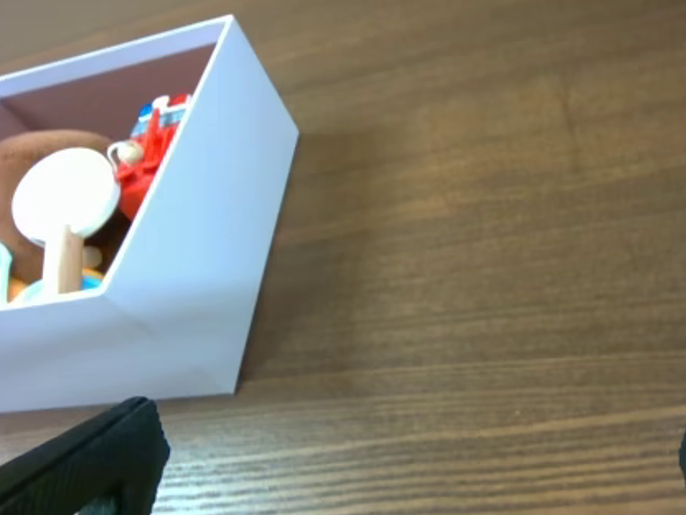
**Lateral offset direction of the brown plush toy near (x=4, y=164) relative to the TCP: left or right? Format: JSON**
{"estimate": "left"}

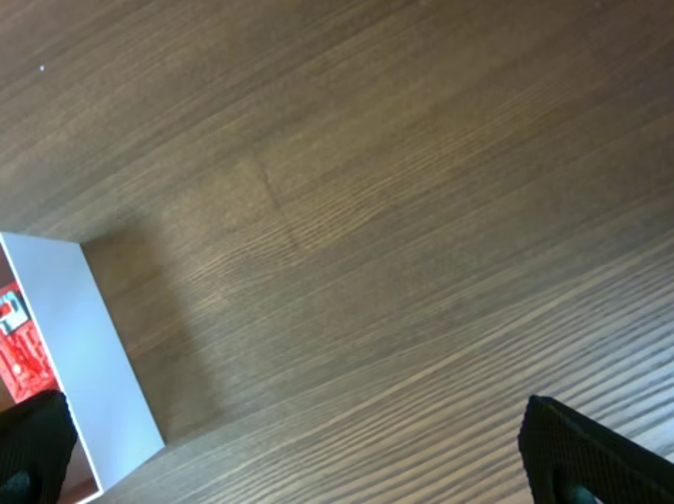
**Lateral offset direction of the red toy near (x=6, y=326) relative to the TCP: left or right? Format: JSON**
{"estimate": "left"}

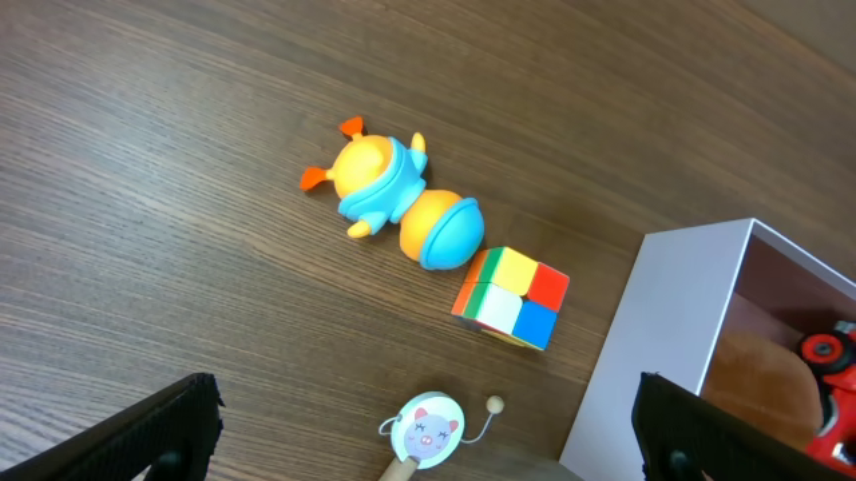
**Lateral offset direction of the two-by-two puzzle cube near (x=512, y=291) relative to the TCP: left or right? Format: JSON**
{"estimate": "right"}

